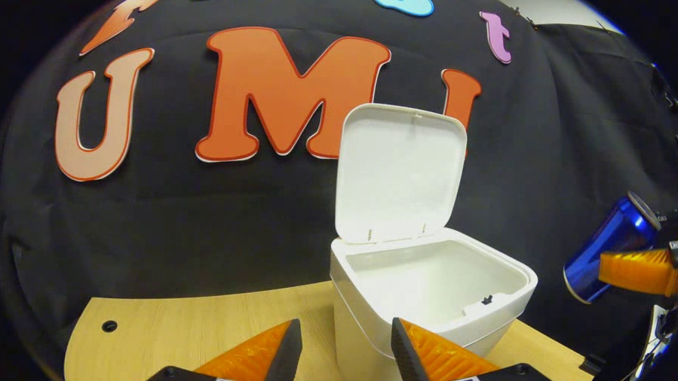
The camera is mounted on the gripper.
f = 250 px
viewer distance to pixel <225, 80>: 352 millimetres
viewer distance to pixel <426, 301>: 354 millimetres
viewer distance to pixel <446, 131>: 292 millimetres
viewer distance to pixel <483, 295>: 259 millimetres
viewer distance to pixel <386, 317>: 150 millimetres
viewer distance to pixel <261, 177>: 445 millimetres
